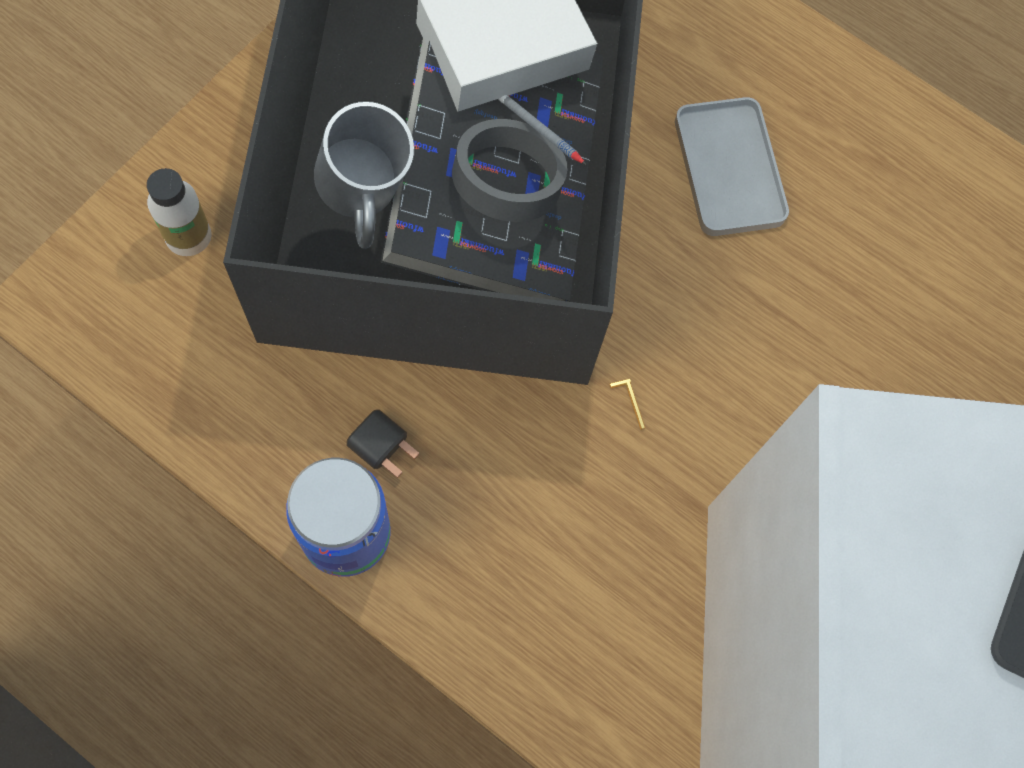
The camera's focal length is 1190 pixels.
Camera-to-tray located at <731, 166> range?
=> 45.1 in
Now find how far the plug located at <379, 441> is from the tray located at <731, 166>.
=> 17.1 in
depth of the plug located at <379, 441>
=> 40.1 in
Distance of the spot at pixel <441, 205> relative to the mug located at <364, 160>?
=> 3.1 in
